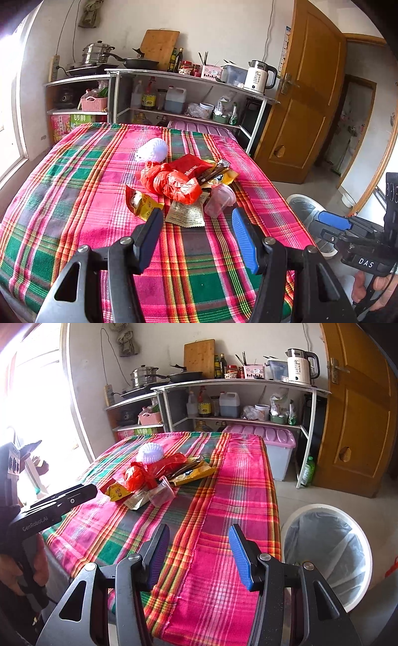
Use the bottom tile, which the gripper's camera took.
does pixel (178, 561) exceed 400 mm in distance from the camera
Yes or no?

No

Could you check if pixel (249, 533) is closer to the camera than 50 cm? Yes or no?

Yes

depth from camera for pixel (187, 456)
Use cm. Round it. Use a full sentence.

Pixel (187, 456) appears at a camera distance of 40 cm.

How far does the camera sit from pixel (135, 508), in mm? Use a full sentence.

The depth of pixel (135, 508) is 257 mm.

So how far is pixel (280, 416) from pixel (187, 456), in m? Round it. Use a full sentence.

A string stretched from pixel (280, 416) to pixel (187, 456) would measure 0.96 m.

